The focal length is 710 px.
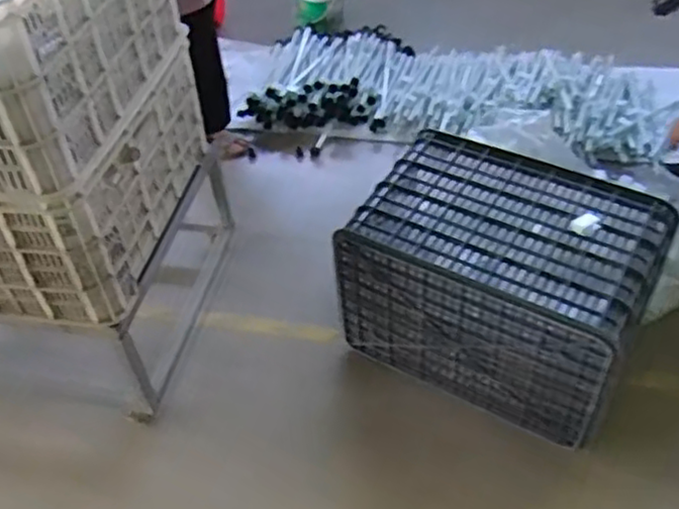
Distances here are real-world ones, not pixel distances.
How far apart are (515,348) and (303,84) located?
4.465 feet

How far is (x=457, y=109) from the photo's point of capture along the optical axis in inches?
92.63

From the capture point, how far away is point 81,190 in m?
1.179

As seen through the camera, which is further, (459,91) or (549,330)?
(459,91)

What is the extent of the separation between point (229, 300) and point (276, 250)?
223 mm

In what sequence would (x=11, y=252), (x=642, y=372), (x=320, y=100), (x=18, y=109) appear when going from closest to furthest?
(x=18, y=109) < (x=11, y=252) < (x=642, y=372) < (x=320, y=100)

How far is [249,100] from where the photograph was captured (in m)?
2.413

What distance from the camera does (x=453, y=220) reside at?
153.6 centimetres

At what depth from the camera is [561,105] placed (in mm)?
2259

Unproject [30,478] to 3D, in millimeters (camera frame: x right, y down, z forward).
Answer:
(-825, 598, 1893)

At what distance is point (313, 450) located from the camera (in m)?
1.833

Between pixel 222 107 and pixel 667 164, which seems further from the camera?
pixel 222 107

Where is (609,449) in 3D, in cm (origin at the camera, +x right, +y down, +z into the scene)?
(59.6, 43.1, 157.7)

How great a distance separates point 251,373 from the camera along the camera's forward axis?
1.846 metres

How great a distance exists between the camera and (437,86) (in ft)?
8.173

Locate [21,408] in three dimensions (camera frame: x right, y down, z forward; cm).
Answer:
(-86.7, 42.0, 193.3)

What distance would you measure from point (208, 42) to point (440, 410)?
54.18 inches

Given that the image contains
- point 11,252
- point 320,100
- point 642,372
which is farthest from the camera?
point 320,100

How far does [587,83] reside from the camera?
2.392m

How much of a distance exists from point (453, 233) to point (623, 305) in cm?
37.1

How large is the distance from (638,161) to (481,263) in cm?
106.8

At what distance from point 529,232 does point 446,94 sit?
106.3 centimetres

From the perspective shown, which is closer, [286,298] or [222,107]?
[286,298]
